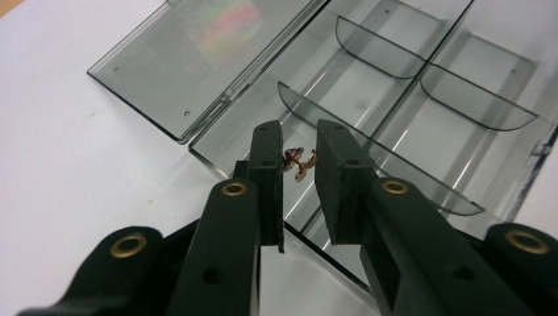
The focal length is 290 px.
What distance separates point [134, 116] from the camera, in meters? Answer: 0.192
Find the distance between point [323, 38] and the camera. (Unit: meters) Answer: 0.194
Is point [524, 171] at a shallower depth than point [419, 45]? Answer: yes
